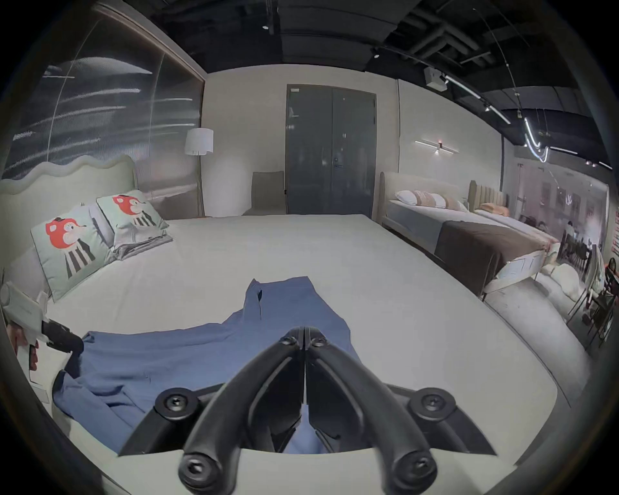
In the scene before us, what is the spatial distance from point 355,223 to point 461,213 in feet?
7.02

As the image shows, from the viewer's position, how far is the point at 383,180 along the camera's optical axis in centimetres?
263.7

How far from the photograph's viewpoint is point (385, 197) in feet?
8.79

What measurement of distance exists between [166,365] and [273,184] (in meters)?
1.98

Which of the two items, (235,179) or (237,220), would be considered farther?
(235,179)

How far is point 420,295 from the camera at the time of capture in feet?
1.39

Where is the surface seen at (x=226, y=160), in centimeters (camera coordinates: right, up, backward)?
(-127.4, 134.9, -243.6)

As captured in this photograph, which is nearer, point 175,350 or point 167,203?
point 175,350

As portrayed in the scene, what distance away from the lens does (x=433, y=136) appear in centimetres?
247.0

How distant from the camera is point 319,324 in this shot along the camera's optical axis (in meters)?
0.34

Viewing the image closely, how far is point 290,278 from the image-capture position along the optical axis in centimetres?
50.7

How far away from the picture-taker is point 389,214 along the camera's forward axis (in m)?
2.61

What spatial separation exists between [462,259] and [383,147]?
2.23 meters

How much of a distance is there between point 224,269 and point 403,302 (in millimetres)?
524

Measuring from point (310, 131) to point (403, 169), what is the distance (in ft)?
5.52

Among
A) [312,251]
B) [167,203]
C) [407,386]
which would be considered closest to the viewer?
[407,386]

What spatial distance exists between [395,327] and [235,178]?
287.1cm

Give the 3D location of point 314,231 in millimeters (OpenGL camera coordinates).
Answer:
(23, 84, -920)

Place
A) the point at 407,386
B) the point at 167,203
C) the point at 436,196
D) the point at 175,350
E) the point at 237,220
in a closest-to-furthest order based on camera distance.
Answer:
1. the point at 407,386
2. the point at 175,350
3. the point at 237,220
4. the point at 167,203
5. the point at 436,196

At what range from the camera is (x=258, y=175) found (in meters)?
1.93

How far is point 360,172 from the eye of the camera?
2719 millimetres

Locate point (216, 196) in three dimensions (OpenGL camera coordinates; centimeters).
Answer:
(-148.7, 82.6, -260.9)

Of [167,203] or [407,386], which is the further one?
[167,203]
